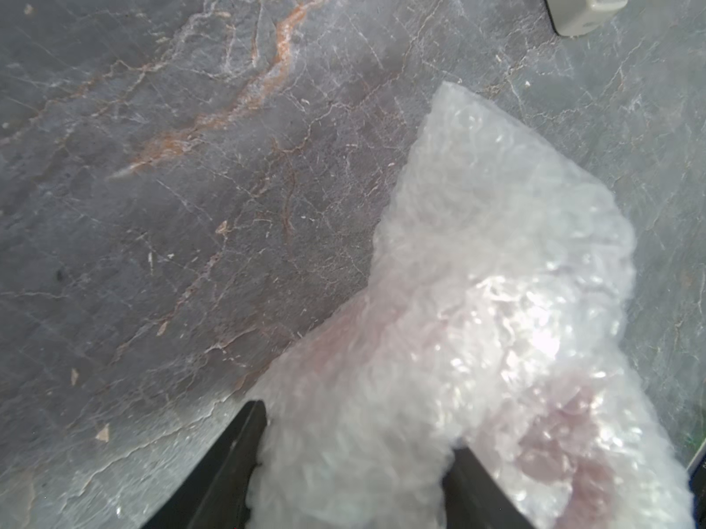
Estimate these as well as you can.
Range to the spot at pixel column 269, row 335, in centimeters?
13.7cm
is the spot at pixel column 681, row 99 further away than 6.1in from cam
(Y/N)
Y
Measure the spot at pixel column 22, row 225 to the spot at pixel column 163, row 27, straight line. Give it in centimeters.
9.3cm
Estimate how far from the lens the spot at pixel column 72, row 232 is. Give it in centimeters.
10.8cm
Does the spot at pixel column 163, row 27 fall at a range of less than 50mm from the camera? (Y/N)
N
